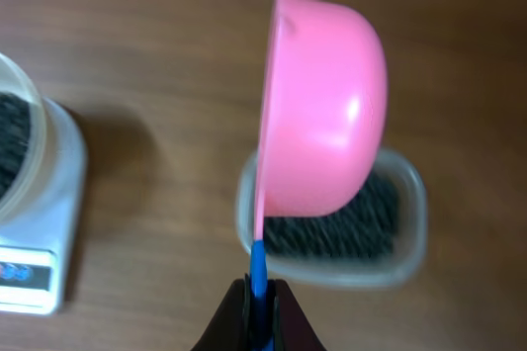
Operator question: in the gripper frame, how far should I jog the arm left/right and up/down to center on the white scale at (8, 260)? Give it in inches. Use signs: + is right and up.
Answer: (-10, -5)
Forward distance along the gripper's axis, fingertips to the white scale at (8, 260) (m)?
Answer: 0.17
